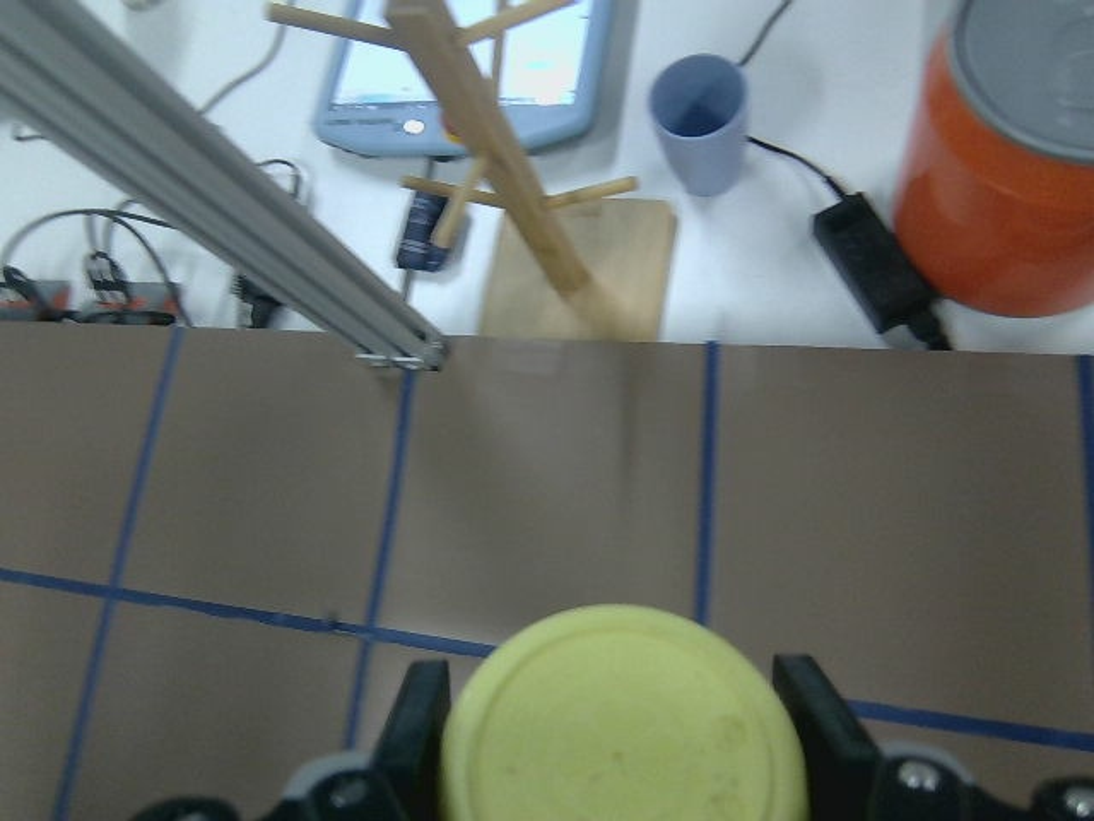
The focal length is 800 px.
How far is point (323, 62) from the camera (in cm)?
86.7
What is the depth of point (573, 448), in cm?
59.0
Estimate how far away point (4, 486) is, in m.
0.733
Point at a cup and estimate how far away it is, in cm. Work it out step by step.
Position in the image: (701, 94)
Endpoints: (698, 55), (698, 195)
Size in pixels = 195 - 55 = 140 px
True size ≈ 11.2 cm
Depth = focal length * true size / size in pixels = 800 * 11.2 / 140 = 64.0 cm
